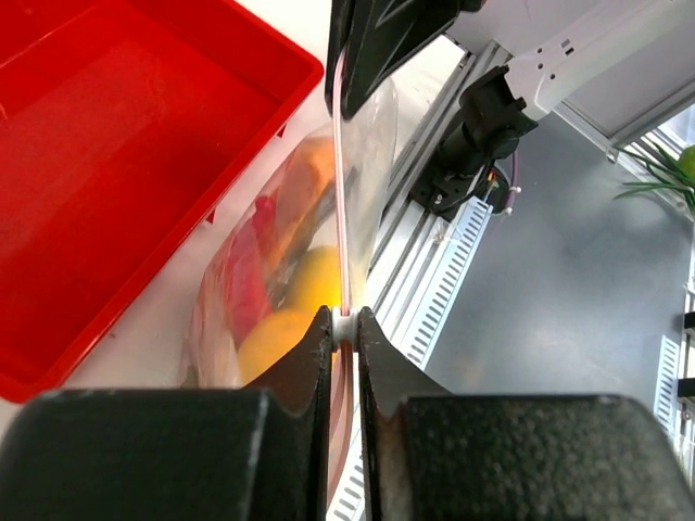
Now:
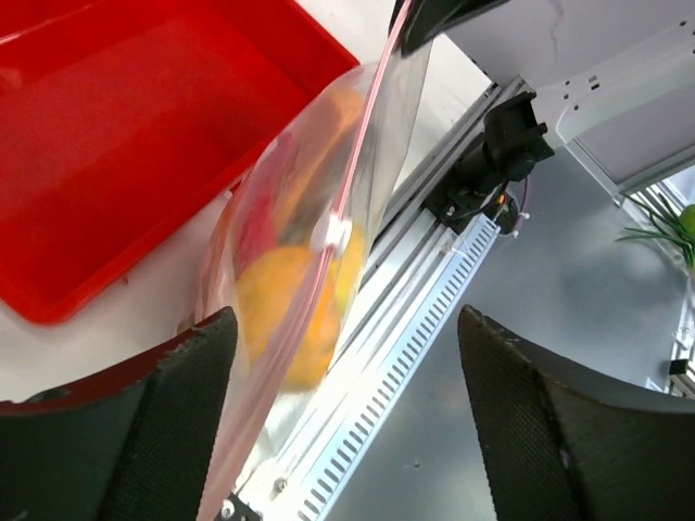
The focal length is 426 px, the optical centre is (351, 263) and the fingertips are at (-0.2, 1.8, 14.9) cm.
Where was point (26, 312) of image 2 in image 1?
[11, 394]
